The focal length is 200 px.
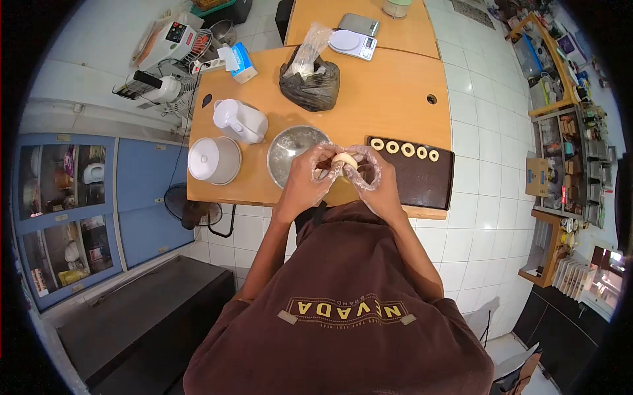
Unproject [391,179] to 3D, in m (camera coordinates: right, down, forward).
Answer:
(0.123, -0.044, 0.336)

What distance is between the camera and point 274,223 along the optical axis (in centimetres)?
36.4

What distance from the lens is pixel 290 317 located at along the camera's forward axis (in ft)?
0.70

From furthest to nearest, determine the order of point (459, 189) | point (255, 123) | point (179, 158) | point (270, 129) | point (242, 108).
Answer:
point (459, 189)
point (179, 158)
point (270, 129)
point (255, 123)
point (242, 108)

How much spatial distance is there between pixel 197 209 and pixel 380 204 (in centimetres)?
145.1

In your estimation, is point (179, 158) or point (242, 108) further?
point (179, 158)

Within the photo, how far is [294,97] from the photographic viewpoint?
27.35 inches

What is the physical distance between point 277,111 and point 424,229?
131.7 cm

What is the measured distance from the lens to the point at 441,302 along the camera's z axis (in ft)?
1.06

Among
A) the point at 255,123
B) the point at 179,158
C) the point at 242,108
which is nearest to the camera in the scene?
the point at 242,108

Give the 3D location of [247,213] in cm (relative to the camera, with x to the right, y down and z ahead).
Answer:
(-58.4, 6.4, 154.1)

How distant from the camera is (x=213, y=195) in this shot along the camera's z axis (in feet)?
2.77

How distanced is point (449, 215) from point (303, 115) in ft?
4.39

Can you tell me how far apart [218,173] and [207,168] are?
11.5 centimetres

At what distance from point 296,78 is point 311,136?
0.737 feet

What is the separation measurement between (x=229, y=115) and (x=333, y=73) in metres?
0.39

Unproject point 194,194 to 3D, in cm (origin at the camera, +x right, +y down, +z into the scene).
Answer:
(-61.3, -5.1, 84.7)

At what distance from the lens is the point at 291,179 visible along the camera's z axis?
0.34m

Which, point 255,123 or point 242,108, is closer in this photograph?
point 242,108

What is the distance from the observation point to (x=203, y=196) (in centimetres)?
84.7

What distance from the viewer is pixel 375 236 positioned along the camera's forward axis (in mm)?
395

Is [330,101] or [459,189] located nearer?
[330,101]

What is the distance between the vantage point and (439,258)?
1.42 meters
